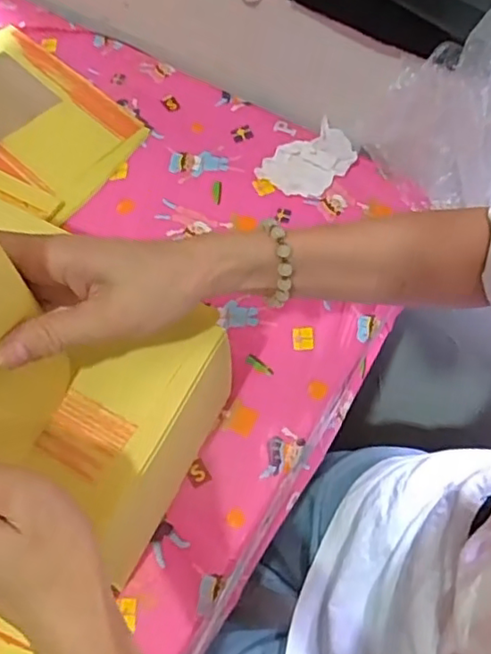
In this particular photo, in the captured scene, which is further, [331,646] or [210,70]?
[210,70]

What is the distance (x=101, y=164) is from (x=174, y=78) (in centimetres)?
13.8

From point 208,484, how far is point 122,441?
0.13m

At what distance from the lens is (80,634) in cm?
27.1

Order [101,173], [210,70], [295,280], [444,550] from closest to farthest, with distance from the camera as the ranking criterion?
[295,280], [444,550], [101,173], [210,70]

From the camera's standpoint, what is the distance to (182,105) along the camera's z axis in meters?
0.66

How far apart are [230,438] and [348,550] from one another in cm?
19.8

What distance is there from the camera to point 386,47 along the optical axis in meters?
0.52

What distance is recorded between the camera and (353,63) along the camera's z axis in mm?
561

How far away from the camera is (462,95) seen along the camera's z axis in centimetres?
48.0

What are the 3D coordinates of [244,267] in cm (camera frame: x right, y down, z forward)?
(0.0, -3.4, 34.6)

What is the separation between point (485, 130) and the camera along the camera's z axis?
49.5 centimetres

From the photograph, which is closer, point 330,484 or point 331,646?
point 331,646

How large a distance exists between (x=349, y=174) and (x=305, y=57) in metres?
0.12

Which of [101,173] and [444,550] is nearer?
[444,550]

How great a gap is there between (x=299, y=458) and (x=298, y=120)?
14.82 inches

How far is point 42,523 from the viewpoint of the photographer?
270mm

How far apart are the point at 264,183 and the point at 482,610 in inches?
16.51

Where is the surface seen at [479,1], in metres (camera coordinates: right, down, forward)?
(0.219, -0.305, 0.549)

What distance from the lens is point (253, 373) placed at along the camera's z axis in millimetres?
517

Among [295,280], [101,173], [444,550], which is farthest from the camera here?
[101,173]

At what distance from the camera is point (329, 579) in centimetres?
59.1

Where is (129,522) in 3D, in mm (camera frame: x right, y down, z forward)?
(-84, 142, 463)
